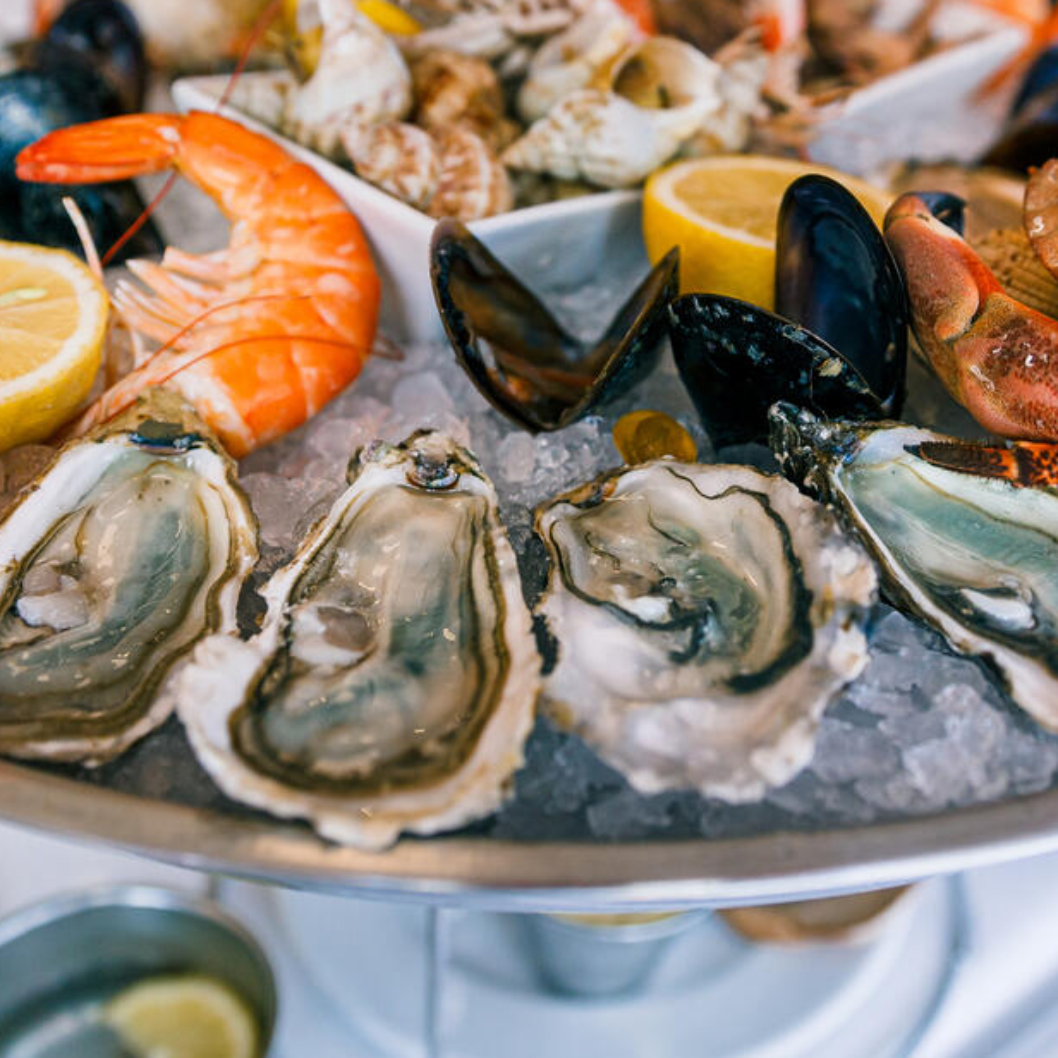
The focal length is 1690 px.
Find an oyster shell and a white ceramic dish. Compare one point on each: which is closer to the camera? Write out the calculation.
Oyster shell: pixel (1046, 589), depth ≈ 30.3 cm
White ceramic dish: pixel (615, 215), depth ≈ 38.8 cm
Compare the depths: 30.3 < 38.8
Answer: oyster shell
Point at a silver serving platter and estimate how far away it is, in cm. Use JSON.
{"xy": [734, 859], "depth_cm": 24.5}
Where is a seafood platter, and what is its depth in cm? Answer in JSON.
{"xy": [564, 406], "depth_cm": 32.9}
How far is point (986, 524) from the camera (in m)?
0.314
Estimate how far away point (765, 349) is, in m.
0.312
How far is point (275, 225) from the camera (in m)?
0.368
